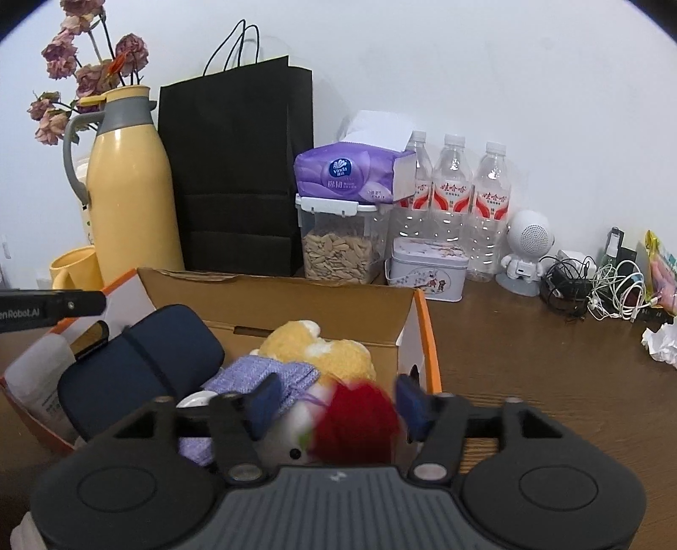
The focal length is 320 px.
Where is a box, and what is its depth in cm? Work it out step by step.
Pixel: (344, 235)
Edge pixels: (301, 237), (385, 245)
Apparent size = sqrt((385 - 301)**2 + (245 - 237)**2) = 84 px
True size ~ 11.7 cm
Depth = focal length * true size / apparent size = 320 * 11.7 / 84 = 44.6 cm
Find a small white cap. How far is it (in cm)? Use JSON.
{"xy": [492, 147], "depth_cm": 39.7}
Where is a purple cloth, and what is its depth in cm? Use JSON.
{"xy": [248, 371], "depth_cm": 22.7}
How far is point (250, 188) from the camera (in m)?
0.423
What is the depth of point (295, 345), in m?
0.239
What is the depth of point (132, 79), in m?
0.323
